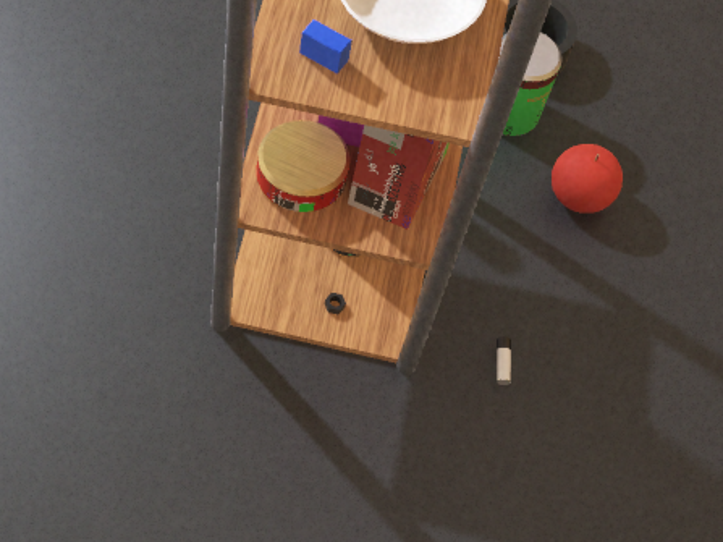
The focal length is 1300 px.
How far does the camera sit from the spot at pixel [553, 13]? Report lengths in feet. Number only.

5.2

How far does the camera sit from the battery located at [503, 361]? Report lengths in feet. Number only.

4.5

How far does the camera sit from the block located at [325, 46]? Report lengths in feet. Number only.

3.3

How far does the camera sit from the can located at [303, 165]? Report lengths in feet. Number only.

3.9

